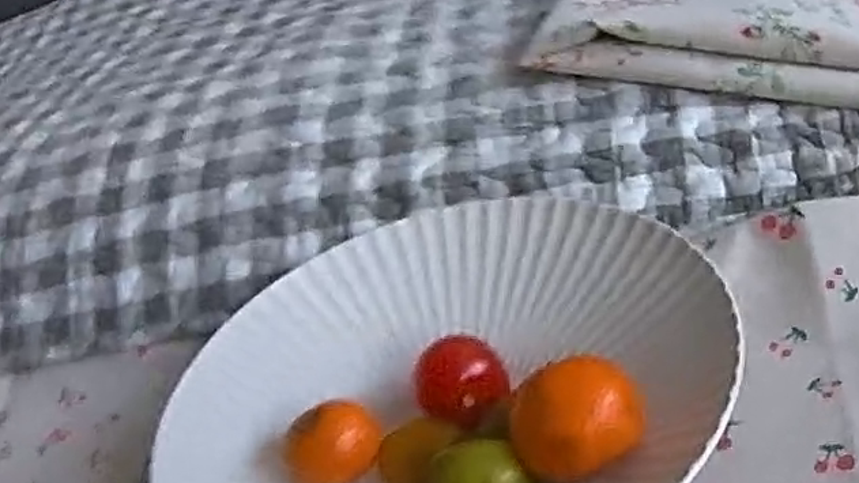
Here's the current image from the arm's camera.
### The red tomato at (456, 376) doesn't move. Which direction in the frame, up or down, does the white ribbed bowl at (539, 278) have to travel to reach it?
Down

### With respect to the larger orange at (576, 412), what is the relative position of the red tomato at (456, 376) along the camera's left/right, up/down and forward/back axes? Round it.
Left 3 centimeters; up 1 centimeter; forward 6 centimeters

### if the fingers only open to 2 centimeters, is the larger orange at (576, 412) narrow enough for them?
Nope

